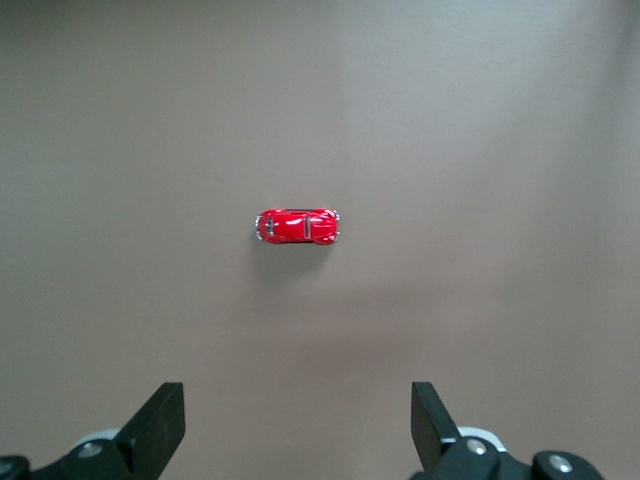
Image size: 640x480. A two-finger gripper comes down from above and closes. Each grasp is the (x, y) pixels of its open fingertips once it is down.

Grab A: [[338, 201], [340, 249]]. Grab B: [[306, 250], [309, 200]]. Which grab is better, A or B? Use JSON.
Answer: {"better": "B", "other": "slips"}

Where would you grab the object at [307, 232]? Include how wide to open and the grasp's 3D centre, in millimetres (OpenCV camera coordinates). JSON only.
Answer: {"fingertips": [[296, 201], [296, 248]], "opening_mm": 64, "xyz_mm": [-36, -26, 527]}

